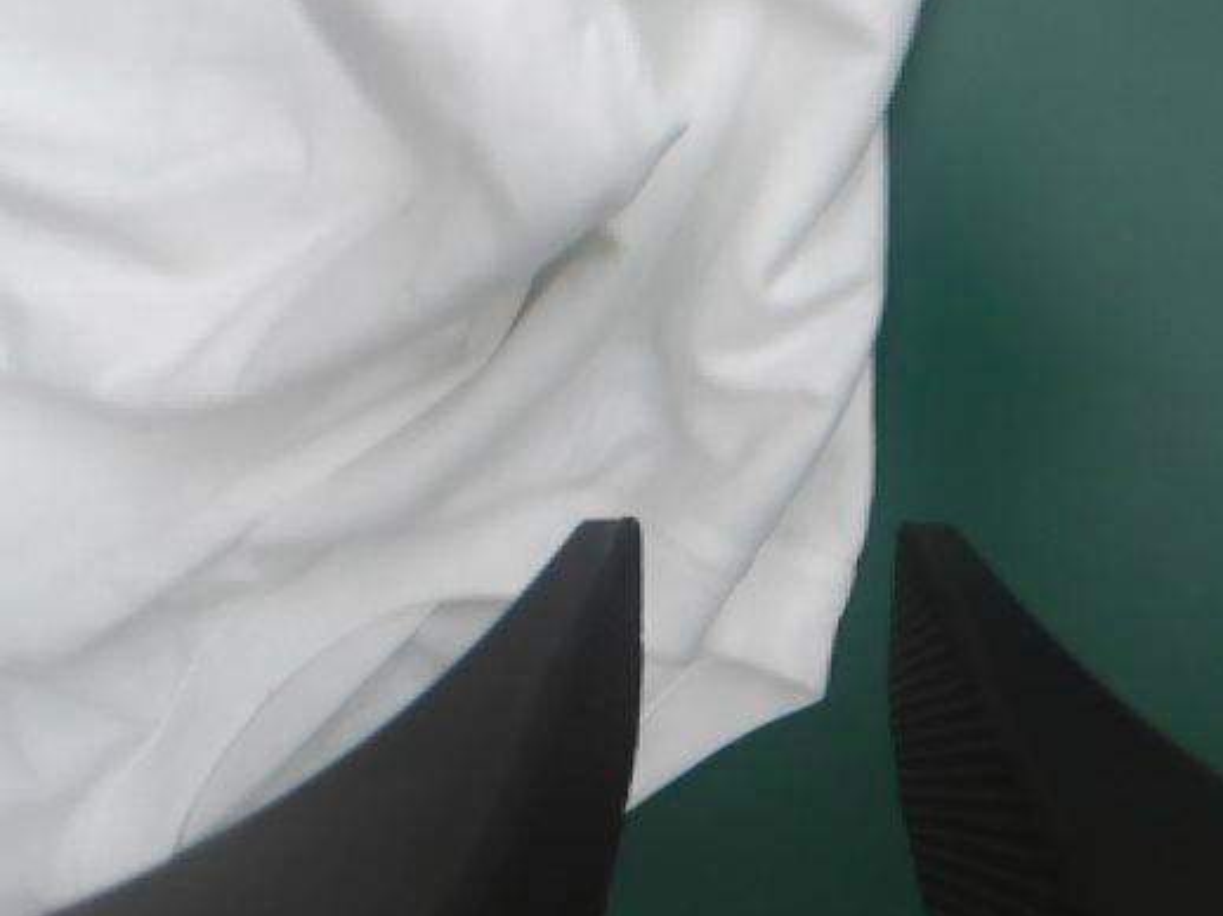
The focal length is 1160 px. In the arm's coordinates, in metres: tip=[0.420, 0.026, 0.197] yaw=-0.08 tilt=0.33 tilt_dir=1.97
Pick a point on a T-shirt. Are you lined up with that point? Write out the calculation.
T-shirt: pixel (423, 260)
Where the gripper would land: (841, 432)
Offset right in the image: about -0.082 m
Offset up in the image: about 0.031 m
Image right, in the arm's axes = (cos(yaw), sin(yaw)) = (cos(-0.08), sin(-0.08)) = (0.997, -0.080)
Image up, in the arm's axes = (-sin(yaw), cos(yaw)) = (0.080, 0.997)
Move = offset right * image right + offset up * image up = -0.082 * (0.997, -0.080) + 0.031 * (0.080, 0.997) = (-0.079, 0.037) m
Target = tip + move = (0.420, 0.026) + (-0.079, 0.037) = (0.341, 0.063) m
Length of the move = sqrt((-0.079)^2 + 0.037^2) = 0.087 m
Lined up (within 0.02 m)? 0.087 >= 0.02, so no
